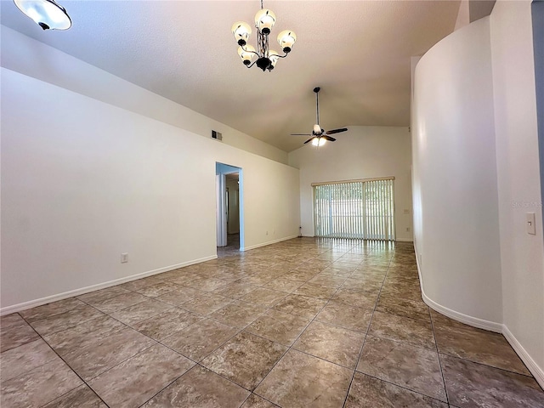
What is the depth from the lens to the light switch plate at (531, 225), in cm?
135.5
